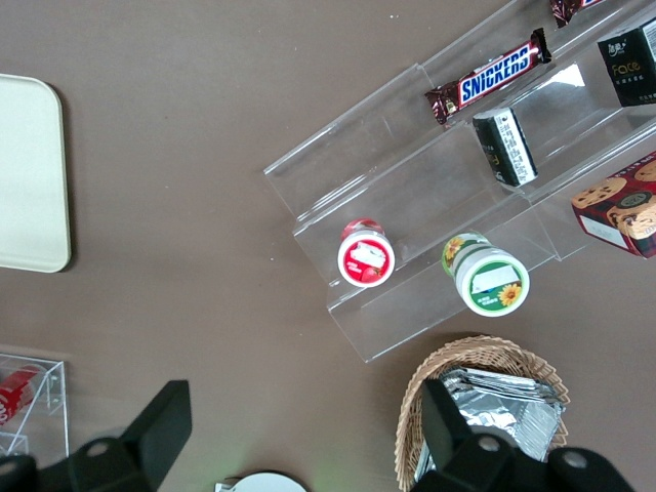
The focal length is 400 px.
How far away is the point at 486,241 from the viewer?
0.372 m

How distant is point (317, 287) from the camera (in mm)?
573

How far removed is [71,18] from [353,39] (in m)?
0.354

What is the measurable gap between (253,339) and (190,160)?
0.906 feet

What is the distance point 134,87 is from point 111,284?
0.283m

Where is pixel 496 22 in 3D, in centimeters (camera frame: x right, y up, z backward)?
(19.8, 27.1, -47.2)

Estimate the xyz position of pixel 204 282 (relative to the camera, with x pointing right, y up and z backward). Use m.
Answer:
(-0.188, -0.052, -0.577)

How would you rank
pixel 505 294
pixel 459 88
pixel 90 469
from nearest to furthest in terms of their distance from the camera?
pixel 90 469 < pixel 505 294 < pixel 459 88

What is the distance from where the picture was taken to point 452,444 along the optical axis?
0.340 feet

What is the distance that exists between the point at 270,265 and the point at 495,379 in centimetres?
34.4

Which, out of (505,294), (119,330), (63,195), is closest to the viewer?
(505,294)

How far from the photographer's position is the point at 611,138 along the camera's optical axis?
16.88 inches

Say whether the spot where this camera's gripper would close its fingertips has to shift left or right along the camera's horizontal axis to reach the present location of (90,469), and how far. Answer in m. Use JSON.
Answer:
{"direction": "left", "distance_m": 0.045}

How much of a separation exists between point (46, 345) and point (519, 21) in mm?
812

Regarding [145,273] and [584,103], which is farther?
[145,273]

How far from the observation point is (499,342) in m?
0.548

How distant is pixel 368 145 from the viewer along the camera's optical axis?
51.7 cm

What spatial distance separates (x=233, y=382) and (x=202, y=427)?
10.4cm

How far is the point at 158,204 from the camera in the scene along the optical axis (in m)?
0.549

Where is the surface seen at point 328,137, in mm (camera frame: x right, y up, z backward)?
(-6, 142, -517)

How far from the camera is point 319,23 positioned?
48.0cm

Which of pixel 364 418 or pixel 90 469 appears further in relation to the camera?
pixel 364 418

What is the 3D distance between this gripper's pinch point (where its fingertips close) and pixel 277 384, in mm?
497

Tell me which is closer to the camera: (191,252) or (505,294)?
(505,294)

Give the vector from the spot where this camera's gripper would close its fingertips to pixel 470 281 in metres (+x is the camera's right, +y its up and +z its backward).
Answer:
(0.121, 0.025, -0.162)

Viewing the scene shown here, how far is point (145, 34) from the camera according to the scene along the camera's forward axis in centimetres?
49.1

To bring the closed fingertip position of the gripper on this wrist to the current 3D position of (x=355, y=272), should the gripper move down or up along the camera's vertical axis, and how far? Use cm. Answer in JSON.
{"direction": "up", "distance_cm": 2.9}
